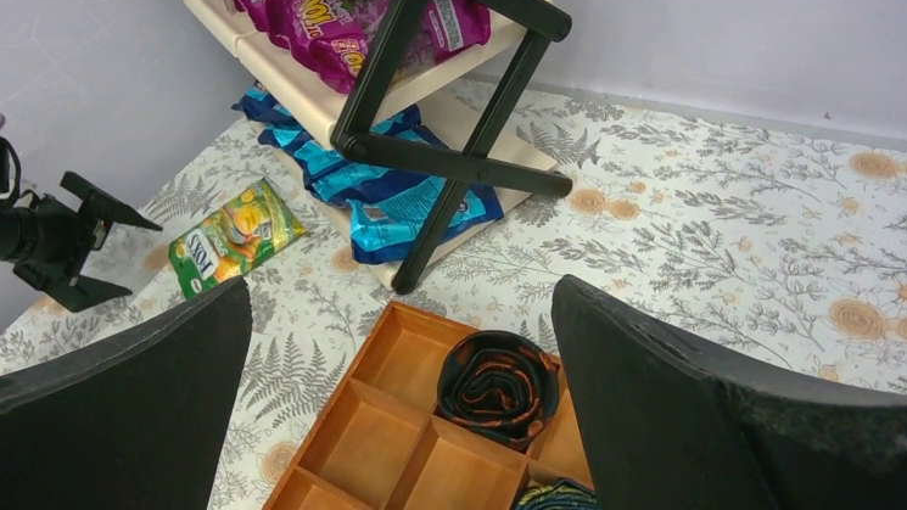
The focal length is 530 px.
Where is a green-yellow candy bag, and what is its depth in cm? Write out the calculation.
Pixel: (252, 227)
Endpoints: (179, 279), (284, 204)
Size in the image = √((284 − 179)² + (279 − 204)²) = 129 px
Actual size ≈ 16.1 cm
Depth = focal length × actual size ÷ size in the image = 530 × 16.1 ÷ 129 = 66.1 cm
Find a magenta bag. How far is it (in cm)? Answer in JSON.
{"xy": [335, 7], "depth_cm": 43.8}
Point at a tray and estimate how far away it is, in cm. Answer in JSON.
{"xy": [385, 455], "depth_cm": 46.3}
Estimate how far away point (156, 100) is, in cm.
82.0
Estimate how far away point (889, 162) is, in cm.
54.8
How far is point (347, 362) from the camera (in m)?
0.539
